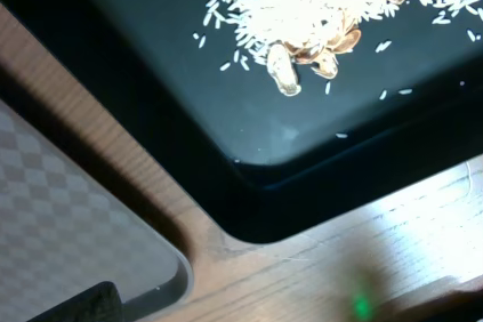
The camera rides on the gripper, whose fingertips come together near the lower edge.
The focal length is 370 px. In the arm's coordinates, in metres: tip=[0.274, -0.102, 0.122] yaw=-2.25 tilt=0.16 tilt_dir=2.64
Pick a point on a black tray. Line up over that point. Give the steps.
Black tray: at (242, 141)
Spot straight below the gripper: (290, 109)
Offset right in the picture: about -0.028 m
Offset up in the picture: about -0.021 m
Picture right, in the arm's axes = (cos(yaw), sin(yaw)) = (cos(-2.25), sin(-2.25)) = (-0.628, -0.778)
Picture up, in the arm's axes = (-sin(yaw), cos(yaw)) = (0.778, -0.628)
Move = offset right * picture right + offset up * picture up = -0.028 * (-0.628, -0.778) + (-0.021) * (0.778, -0.628) = (0.001, 0.035) m
Target = tip + move = (0.274, -0.102) + (0.001, 0.035) = (0.275, -0.067) m
Distance to move = sqrt(0.001^2 + 0.035^2) = 0.035 m
Already lined up (within 0.02 m)? 0.035 >= 0.02, so no
